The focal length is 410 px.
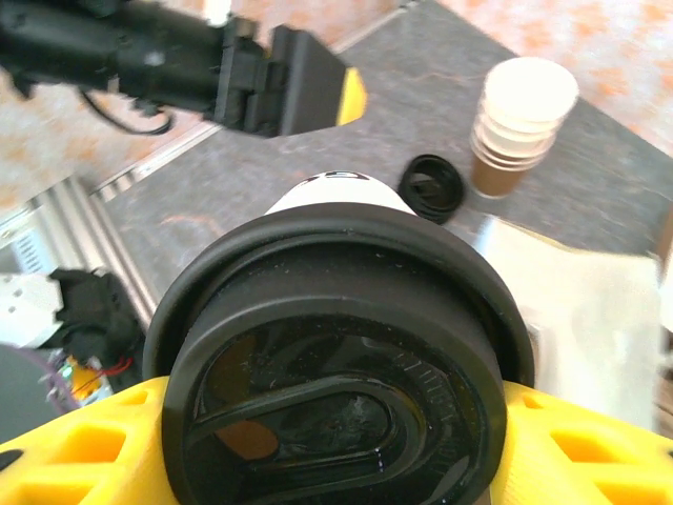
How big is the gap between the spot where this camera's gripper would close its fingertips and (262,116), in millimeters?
192

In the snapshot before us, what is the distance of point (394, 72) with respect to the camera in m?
0.713

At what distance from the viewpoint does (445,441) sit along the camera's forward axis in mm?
82

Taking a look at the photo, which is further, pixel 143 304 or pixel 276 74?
pixel 143 304

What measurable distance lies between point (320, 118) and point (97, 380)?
1.571 ft

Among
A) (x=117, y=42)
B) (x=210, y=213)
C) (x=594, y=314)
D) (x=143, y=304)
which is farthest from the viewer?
(x=210, y=213)

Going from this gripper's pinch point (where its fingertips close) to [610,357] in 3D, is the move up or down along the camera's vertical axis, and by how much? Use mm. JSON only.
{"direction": "down", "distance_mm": 42}

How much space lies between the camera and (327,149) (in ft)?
2.159

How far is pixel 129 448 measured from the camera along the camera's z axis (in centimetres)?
6.4

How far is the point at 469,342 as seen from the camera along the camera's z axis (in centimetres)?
7.2

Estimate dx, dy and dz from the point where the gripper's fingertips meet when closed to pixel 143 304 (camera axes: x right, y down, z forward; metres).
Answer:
(-0.280, 0.043, 0.486)

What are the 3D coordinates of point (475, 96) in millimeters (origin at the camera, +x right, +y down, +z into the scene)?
(223, -252, 674)

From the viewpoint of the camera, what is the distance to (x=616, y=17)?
552 millimetres

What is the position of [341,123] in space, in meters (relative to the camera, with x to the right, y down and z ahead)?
(0.000, -0.081, 0.265)

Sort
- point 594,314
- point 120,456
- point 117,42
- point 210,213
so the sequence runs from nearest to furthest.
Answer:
point 120,456
point 117,42
point 594,314
point 210,213

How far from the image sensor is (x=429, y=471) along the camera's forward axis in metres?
0.086

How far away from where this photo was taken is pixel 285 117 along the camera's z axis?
0.245 metres

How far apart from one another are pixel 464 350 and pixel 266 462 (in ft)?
0.170

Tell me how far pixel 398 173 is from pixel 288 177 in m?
0.170

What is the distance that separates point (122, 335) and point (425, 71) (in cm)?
62.1

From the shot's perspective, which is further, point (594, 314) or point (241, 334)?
point (594, 314)

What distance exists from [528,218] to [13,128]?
0.743 metres

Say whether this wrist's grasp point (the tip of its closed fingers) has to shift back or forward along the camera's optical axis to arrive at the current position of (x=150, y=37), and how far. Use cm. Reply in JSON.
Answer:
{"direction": "forward", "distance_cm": 13.0}

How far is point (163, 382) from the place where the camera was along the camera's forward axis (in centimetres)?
8.9

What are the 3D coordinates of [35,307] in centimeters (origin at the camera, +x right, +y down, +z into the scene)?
(-29.9, 5.7, 39.8)

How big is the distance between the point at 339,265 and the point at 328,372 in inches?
0.84

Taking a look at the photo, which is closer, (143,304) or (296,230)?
(296,230)
